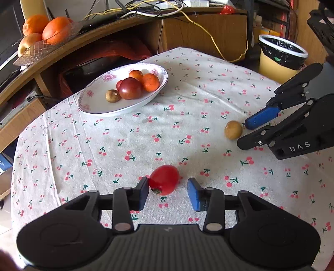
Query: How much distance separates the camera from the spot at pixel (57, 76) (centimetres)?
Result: 36.5 cm
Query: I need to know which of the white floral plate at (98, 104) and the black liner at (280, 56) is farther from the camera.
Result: The black liner
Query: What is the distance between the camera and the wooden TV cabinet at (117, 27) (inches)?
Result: 12.5 in
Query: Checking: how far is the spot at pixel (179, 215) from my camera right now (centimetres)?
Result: 14.8 cm
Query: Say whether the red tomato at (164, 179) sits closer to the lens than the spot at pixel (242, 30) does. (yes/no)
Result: Yes
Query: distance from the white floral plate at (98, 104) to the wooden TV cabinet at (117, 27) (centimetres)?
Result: 24.2 cm
